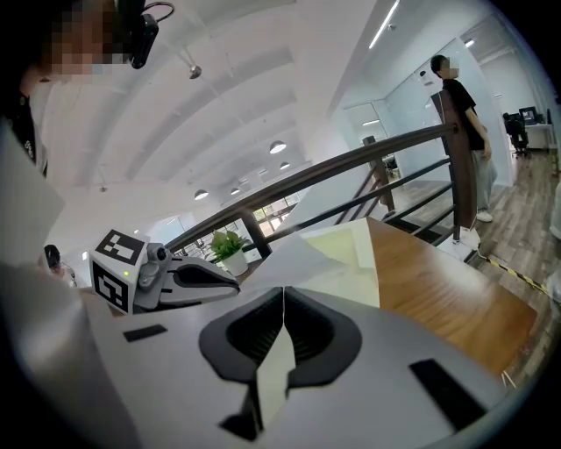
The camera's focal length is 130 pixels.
**Question:** what depth is point (x=279, y=195) at
Round it.
**Answer:** around 2 feet

**Question:** Estimate the camera's range to point (x=192, y=138). Round it.
**Answer:** around 9 feet

**Question:** distance from camera to point (x=320, y=128)? Round it.
**Answer:** around 10 feet

**Question:** Point (x=279, y=195) to point (x=320, y=128), how far? Round it.
**Answer:** around 12 feet

**Question:** How far does the camera sit from point (x=260, y=172)? Round it.
**Answer:** around 19 feet

